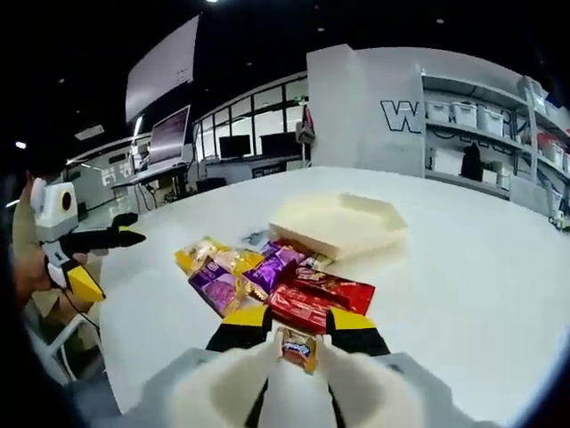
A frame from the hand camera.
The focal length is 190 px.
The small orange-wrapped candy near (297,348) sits 4.5 inches from the camera.
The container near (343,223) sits 12.6 inches from the camera.
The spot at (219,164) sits 96.9 inches from the camera.
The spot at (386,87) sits 74.2 inches from the camera.
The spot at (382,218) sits 12.5 inches from the camera.
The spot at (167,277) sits 7.8 inches from the camera.
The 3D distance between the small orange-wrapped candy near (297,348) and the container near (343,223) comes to 9.4 inches.
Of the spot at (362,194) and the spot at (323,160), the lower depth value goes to the spot at (362,194).
